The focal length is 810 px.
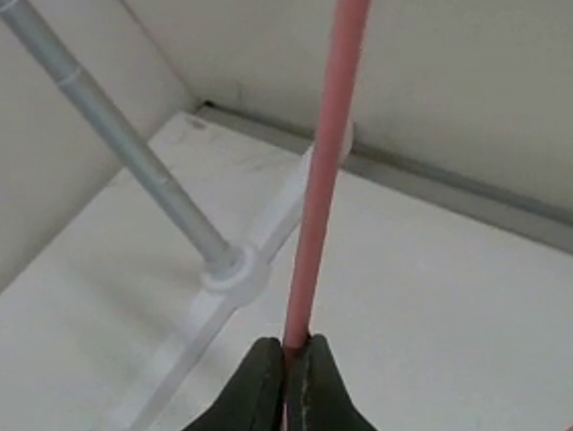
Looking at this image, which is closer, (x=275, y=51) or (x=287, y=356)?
(x=287, y=356)

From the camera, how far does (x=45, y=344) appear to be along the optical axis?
2.651 feet

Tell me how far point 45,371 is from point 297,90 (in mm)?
365

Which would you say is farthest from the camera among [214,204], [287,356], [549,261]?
[214,204]

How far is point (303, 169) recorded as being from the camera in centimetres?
75.4

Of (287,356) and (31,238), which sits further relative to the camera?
(31,238)

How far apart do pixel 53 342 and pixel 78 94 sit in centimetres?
33.5

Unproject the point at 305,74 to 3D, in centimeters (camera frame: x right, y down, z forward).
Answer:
(1.8, -12.9, 74.6)

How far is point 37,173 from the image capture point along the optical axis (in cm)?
92.0

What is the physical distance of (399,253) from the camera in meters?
0.66

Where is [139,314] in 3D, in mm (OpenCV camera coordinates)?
(-140, 94, 768)

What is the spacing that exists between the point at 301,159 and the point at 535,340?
0.33 metres

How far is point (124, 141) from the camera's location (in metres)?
0.59

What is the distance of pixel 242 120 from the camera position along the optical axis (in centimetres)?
90.4

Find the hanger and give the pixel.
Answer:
[354, 21]

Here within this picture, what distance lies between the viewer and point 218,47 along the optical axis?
0.84 metres

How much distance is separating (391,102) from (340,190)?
0.11 meters

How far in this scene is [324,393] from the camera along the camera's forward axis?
0.11m
